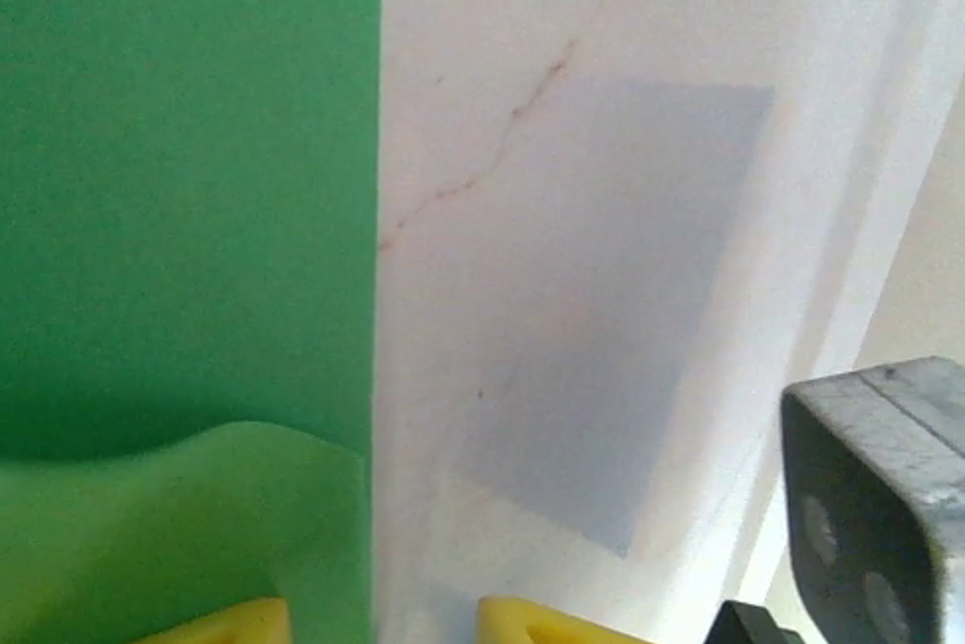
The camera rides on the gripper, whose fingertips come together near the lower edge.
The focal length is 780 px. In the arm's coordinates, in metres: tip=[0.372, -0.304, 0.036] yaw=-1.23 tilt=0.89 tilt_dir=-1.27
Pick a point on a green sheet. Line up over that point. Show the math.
Green sheet: at (56, 169)
Where the gripper would land: (309, 593)
Error right in the picture ~ -0.020 m
Error up in the picture ~ 0.059 m
Picture right, in the arm's axes = (cos(yaw), sin(yaw)) = (cos(-1.23), sin(-1.23)) = (0.334, -0.942)
Picture up, in the arm's axes = (-sin(yaw), cos(yaw)) = (0.942, 0.334)
Move = error right * picture right + error up * picture up = -0.020 * (0.334, -0.942) + 0.059 * (0.942, 0.334) = (0.049, 0.039) m
Target = tip + move = (0.372, -0.304) + (0.049, 0.039) = (0.421, -0.265) m
Length of the move = sqrt(0.049**2 + 0.039**2) = 0.063 m
Lined up already (within 0.02 m)? 0.063 >= 0.02, so no
